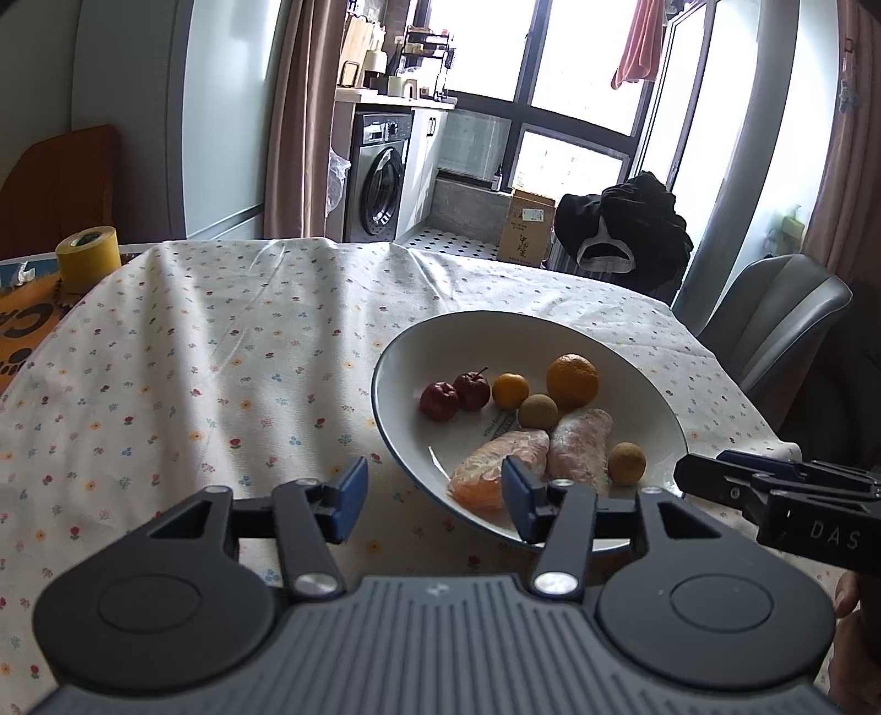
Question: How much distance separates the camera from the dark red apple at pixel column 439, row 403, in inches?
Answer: Looking through the camera, the dark red apple at pixel column 439, row 403 is about 9.8 inches away.

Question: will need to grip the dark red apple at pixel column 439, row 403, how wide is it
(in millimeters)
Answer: The dark red apple at pixel column 439, row 403 measures 24 millimeters across.

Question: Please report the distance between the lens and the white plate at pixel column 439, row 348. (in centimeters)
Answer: The white plate at pixel column 439, row 348 is at a depth of 28.5 centimeters.

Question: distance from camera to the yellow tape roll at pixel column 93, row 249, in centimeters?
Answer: Looking through the camera, the yellow tape roll at pixel column 93, row 249 is about 30.2 centimeters away.

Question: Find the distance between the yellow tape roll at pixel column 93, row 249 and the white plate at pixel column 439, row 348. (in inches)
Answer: The 3D distance between the yellow tape roll at pixel column 93, row 249 and the white plate at pixel column 439, row 348 comes to 14.8 inches.

